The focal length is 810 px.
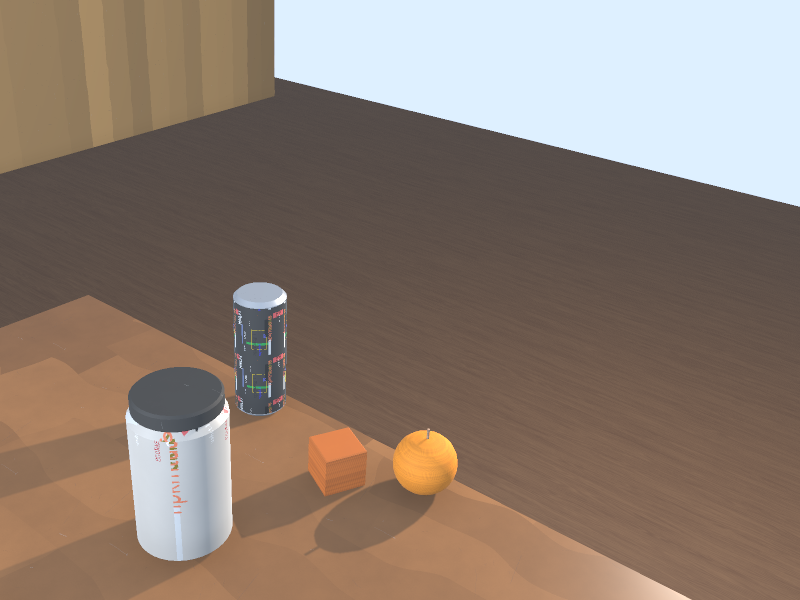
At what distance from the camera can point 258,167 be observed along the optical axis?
4453mm

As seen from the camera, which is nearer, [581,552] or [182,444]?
[182,444]

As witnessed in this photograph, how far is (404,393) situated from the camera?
8.416 feet

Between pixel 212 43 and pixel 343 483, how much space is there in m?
4.939

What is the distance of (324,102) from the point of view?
19.265ft

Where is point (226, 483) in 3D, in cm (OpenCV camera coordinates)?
(-14.1, 14.9, 65.5)

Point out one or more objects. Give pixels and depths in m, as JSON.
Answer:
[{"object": "jar", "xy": [180, 462], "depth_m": 0.610}]

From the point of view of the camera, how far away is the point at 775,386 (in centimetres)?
276.8

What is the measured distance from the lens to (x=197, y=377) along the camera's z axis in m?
0.644

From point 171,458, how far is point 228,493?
7.6 centimetres

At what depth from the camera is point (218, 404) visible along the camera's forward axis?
2.029 feet

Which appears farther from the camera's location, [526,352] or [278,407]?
[526,352]

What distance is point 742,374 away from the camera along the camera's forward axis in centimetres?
282.5

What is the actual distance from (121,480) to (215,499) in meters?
0.146

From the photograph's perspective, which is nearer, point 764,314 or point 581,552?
point 581,552

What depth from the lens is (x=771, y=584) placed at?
1945 mm

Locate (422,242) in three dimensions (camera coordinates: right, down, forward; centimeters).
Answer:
(10.2, -26.1, 367.4)

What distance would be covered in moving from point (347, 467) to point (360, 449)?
20 mm
